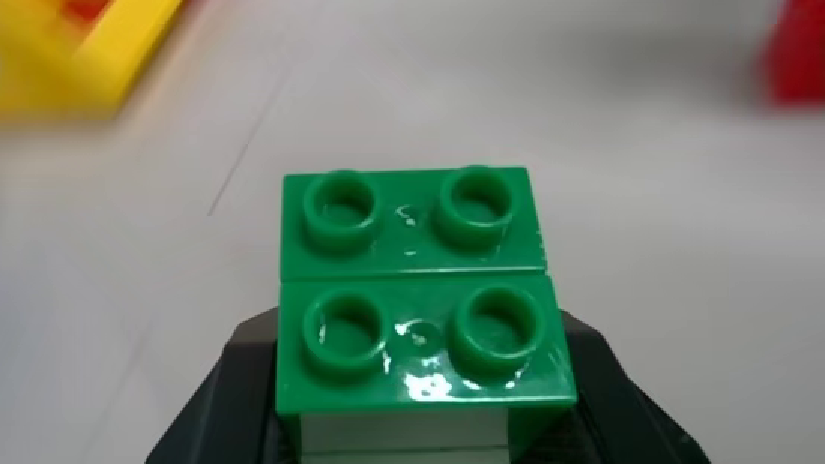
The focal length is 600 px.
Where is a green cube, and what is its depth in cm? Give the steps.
Pixel: (423, 352)
Endpoints: (280, 326), (560, 316)
Size in the image = sqrt((560 - 280)^2 + (326 - 316)^2) = 280 px
Actual size ≈ 3.4 cm
Depth = focal length * actual size / size in the image = 600 * 3.4 / 280 = 7.3 cm
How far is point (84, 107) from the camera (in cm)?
33.2
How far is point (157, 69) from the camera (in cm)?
36.6
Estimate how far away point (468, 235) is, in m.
0.074
